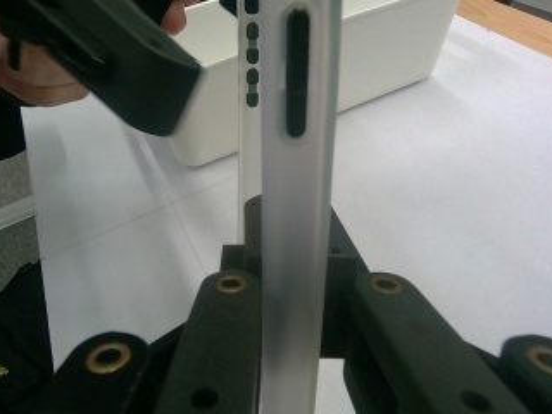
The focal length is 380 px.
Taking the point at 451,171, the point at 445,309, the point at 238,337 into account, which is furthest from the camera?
the point at 451,171

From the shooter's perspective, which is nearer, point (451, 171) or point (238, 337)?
point (238, 337)

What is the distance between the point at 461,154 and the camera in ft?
1.02

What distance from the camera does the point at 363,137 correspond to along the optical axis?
1.088ft

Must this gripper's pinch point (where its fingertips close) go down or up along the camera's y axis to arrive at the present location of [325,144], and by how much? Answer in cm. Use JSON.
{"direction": "up", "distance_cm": 1.7}

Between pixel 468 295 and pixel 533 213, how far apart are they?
0.284ft

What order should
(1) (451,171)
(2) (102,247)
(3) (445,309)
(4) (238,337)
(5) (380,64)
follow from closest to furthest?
(4) (238,337)
(3) (445,309)
(2) (102,247)
(1) (451,171)
(5) (380,64)

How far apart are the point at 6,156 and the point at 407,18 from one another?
1350 millimetres

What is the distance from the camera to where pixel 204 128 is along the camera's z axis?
28.7 centimetres

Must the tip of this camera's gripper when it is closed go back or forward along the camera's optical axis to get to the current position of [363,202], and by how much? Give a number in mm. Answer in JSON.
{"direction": "forward", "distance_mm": 174}

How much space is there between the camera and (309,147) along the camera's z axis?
6.5 cm

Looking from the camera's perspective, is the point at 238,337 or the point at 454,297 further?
the point at 454,297

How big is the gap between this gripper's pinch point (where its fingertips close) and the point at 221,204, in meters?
0.19

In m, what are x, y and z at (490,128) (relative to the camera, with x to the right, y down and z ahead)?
(0.180, -0.066, 0.328)

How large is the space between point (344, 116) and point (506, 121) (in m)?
0.14

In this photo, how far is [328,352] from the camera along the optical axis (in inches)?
3.36

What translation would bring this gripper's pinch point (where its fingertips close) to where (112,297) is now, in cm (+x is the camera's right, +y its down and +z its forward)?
(-11.3, 5.6, 13.7)

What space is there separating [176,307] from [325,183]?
20.2 centimetres

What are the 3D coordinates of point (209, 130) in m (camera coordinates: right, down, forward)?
(-0.052, -0.060, 0.291)

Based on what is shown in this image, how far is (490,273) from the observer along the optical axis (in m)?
0.25

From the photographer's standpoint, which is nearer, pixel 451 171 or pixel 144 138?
pixel 451 171

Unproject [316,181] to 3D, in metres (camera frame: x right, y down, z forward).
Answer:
(0.007, -0.004, 0.067)

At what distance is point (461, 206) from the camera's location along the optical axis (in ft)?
0.92

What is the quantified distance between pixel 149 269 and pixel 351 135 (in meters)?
0.20

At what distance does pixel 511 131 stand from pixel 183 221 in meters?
0.28

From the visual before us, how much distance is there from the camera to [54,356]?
22.7cm

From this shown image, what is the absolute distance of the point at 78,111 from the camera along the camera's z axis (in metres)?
0.38
